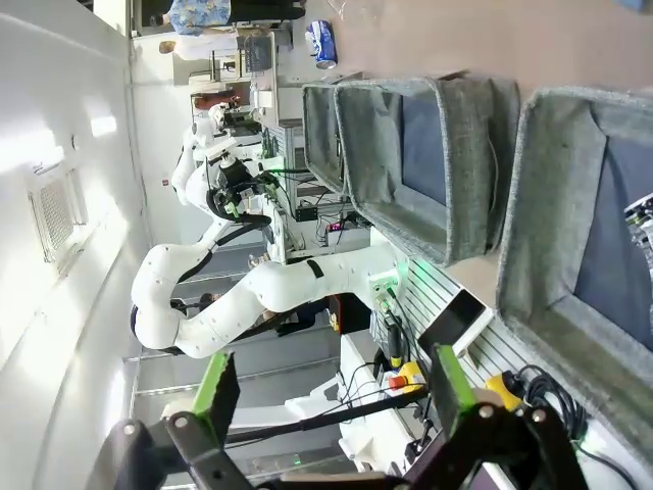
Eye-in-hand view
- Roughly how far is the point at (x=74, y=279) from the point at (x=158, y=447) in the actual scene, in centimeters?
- around 324.8 centimeters
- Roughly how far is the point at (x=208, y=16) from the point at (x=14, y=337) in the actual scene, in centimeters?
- around 343.8 centimeters
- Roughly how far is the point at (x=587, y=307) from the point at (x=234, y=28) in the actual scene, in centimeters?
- around 440.2 centimeters
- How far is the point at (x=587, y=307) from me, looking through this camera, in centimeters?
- around 29.2 centimeters
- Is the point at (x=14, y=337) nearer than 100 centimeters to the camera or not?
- no
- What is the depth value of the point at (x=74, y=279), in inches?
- around 101.7 inches
